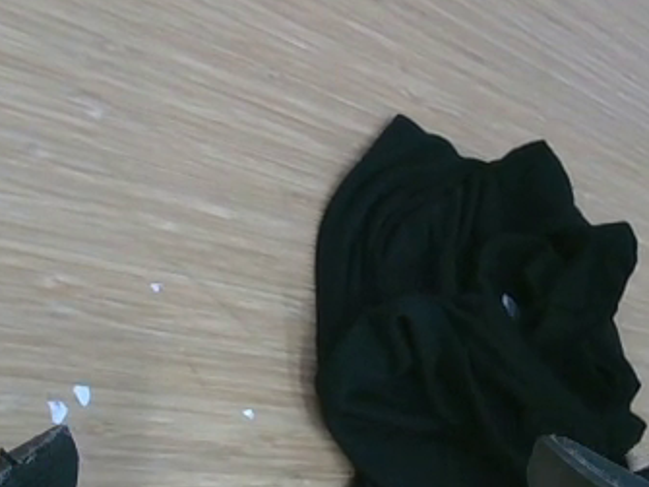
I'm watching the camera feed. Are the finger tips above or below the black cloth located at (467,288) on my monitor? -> below
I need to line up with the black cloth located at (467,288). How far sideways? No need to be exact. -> 74 millimeters right
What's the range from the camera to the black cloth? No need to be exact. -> roughly 368 millimeters
